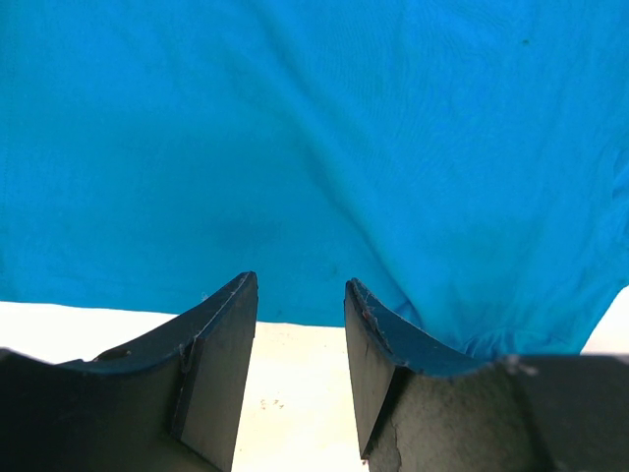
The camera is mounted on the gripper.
Only counting the approach direction, the blue cloth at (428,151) is forward of the fingertip plane by 17.3 centimeters.
In the left-right direction, the blue cloth is displaced from the claw by 9.6 centimeters right.
